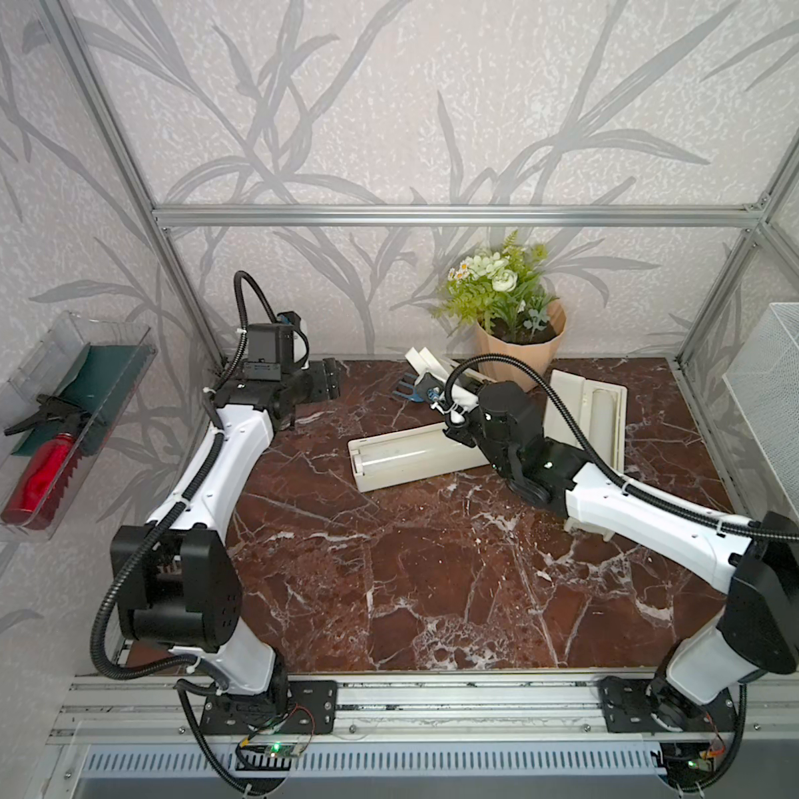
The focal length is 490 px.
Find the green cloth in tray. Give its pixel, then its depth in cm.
(103, 375), 77.8 cm
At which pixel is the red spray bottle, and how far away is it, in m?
(34, 495), 0.575 m
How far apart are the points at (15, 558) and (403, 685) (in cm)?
59.1
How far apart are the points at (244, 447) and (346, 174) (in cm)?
60.5
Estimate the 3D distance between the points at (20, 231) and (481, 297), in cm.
71.6
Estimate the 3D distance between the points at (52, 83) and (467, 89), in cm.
63.4
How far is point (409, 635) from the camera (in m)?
0.823
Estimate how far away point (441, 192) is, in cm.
94.8
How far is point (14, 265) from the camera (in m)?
0.671
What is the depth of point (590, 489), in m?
0.550
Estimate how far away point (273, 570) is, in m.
0.890
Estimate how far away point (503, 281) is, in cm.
93.9
